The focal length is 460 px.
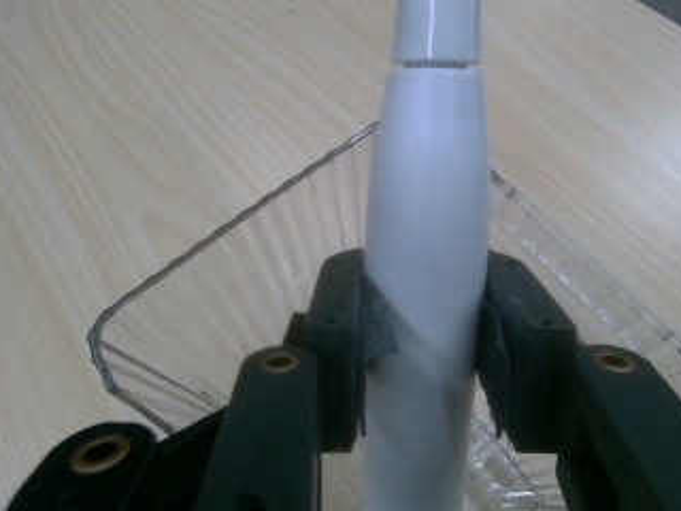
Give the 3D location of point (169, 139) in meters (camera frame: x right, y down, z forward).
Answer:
(-0.095, -0.065, 0.267)

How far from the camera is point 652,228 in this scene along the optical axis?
226 millimetres

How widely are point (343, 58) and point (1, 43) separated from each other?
0.219m

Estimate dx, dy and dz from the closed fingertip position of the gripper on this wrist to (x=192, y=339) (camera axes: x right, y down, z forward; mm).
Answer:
(-82, 30, 97)

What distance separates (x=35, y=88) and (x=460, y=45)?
299 mm

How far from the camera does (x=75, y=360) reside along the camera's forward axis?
208 mm

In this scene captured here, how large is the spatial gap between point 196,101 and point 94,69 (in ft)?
0.239

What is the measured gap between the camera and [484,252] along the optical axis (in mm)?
88

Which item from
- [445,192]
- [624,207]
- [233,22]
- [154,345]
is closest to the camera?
[445,192]

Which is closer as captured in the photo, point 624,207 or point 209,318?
point 209,318

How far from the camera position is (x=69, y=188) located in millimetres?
253

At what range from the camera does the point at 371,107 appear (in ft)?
0.894

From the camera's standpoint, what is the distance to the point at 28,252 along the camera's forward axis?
235 millimetres

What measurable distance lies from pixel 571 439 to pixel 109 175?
0.256 meters

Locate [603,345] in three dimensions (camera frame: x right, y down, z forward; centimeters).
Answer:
(4.2, 1.4, 7.0)

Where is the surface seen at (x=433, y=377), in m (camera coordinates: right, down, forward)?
(0.018, 0.024, 0.088)

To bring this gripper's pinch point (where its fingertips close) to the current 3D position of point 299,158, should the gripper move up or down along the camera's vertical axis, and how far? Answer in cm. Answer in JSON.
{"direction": "up", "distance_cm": 6.0}

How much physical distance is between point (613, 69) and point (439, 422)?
290 millimetres

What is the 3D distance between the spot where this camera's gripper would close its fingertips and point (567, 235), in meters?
0.152

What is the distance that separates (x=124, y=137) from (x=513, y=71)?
0.236 metres

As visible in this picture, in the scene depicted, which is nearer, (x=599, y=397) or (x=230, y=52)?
(x=599, y=397)

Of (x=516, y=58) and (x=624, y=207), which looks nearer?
(x=624, y=207)

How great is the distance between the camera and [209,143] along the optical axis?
264 millimetres

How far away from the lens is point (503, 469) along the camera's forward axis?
17.7 centimetres

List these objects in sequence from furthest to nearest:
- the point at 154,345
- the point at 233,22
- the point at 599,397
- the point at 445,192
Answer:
1. the point at 233,22
2. the point at 154,345
3. the point at 445,192
4. the point at 599,397

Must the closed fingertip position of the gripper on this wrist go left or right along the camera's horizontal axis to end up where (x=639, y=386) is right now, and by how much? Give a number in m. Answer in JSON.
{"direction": "right", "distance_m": 0.024}

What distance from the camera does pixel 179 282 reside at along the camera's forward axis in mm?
220
